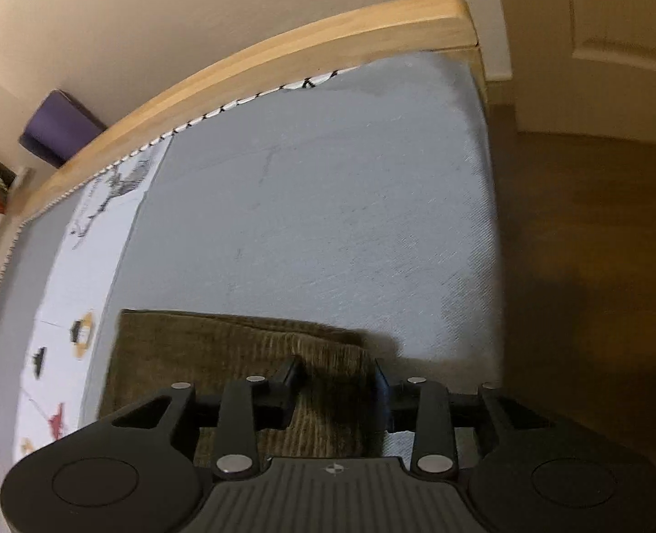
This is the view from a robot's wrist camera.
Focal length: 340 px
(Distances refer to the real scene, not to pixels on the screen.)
Pixel 100,78 and pixel 404,532 sit about 124.4 cm from each other.
Between pixel 265,395 and pixel 359,316, the distance is 10.3 cm.
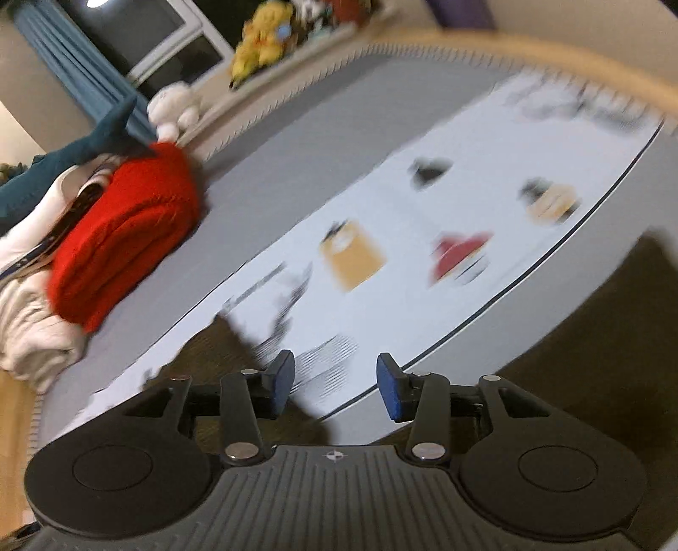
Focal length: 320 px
Pixel 168,132 and pixel 266,208 sit about 82.8 cm from each other.
Between pixel 420,335 and pixel 420,142, the distance is 33.9 cm.
